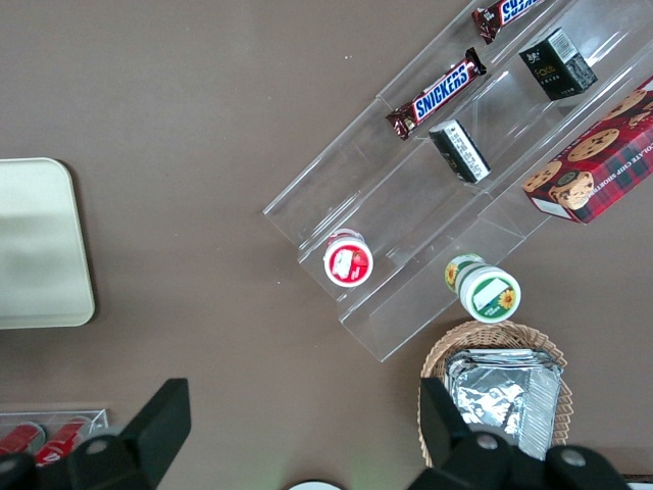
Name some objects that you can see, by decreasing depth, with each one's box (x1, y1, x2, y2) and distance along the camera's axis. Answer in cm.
- round wicker basket: [417, 321, 573, 467]; 62.3 cm
- clear plastic tray: [264, 0, 653, 360]; 59.4 cm
- silver foil package: [445, 349, 562, 459]; 58.6 cm
- clear plastic bin: [264, 0, 574, 248]; 57.2 cm
- brown chocolate bar: [386, 48, 487, 140]; 47.3 cm
- white red round container: [323, 229, 373, 288]; 40.8 cm
- small black box: [430, 119, 491, 184]; 40.2 cm
- white green round container: [445, 254, 521, 324]; 36.7 cm

